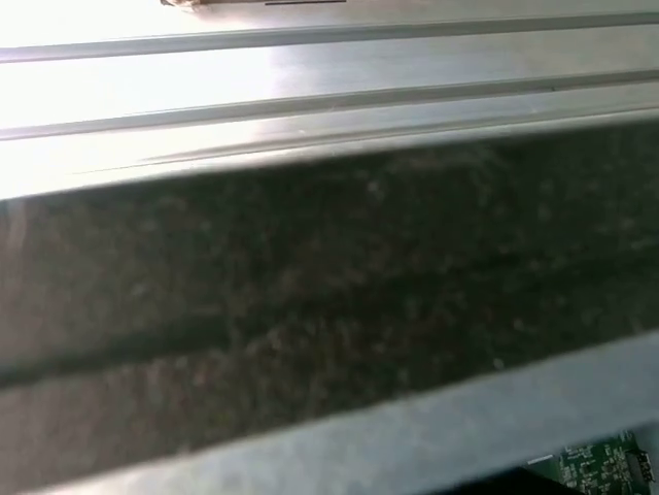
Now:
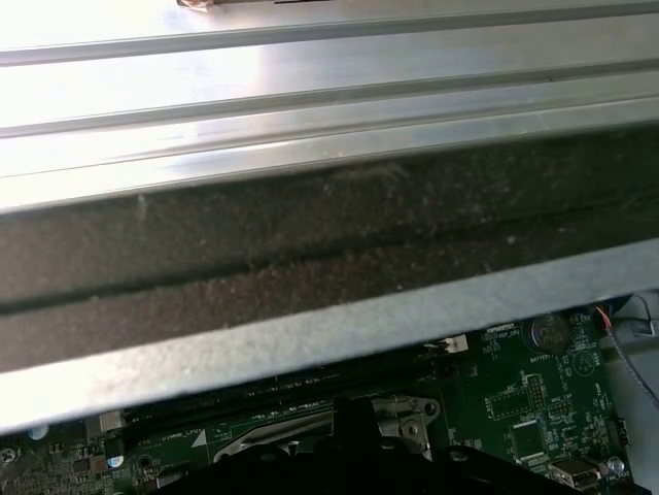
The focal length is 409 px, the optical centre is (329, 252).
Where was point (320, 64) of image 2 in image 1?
[314, 69]
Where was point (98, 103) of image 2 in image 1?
[70, 107]
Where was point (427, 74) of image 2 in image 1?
[427, 82]
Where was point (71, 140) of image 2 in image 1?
[39, 147]
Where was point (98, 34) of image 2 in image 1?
[71, 32]
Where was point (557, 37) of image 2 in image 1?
[559, 46]
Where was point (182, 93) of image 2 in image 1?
[164, 97]
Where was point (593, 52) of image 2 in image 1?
[596, 61]
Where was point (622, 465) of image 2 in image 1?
out of view
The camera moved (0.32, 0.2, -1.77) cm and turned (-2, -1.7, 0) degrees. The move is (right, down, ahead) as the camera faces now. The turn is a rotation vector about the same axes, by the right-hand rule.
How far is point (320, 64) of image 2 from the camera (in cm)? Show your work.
In image 1: (314, 69)
Lens distortion: small
Without the rotation = (314, 69) rotated by (2, 1.7, 0) degrees = (326, 52)
Parallax in y = 52 − 64 = -12 px
Pixels from centre = 52 − 252 = -200 px
Depth = (focal length × move down − pixels from centre × move ahead) / parallax = (409 × 0.2 − (-200) × (-1.77)) / (-12) = (81.8 − 354) / (-12) = -272.2 / (-12) = 22.7 cm
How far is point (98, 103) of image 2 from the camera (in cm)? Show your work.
In image 1: (70, 107)
Lens distortion: small
Without the rotation = (70, 107) rotated by (2, 1.7, 0) degrees = (83, 94)
Parallax in x = 83 − 98 = -15 px
Pixels from centre = 83 − 329 = -246 px
Depth = (focal length × move right − pixels from centre × move ahead) / parallax = (409 × 0.32 − (-246) × (-1.77)) / (-15) = (130.88 − 435.42) / (-15) = -304.54 / (-15) = 20.3 cm
